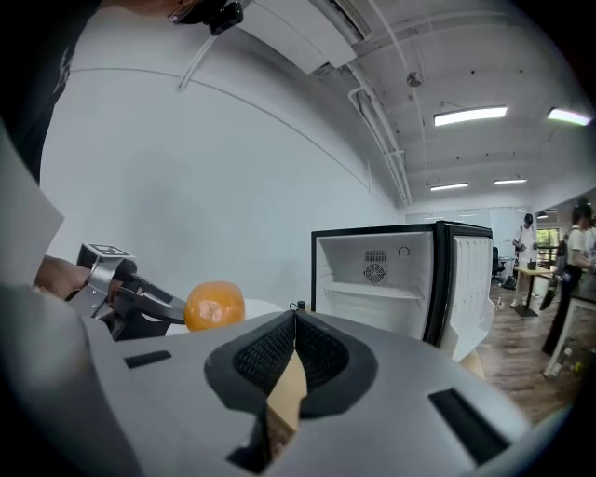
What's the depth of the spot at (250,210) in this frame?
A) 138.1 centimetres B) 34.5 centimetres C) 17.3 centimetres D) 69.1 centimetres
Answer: D
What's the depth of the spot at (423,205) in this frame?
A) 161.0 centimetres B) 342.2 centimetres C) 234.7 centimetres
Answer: B
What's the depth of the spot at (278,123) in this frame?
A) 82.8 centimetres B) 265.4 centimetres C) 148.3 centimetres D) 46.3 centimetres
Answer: A
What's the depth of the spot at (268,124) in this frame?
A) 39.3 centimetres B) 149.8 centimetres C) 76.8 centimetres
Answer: C
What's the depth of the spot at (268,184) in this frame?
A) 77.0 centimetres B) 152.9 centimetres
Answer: A
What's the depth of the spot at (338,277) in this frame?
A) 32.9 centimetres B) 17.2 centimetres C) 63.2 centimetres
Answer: C
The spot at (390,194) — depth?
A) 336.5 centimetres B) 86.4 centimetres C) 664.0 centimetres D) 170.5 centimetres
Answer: A
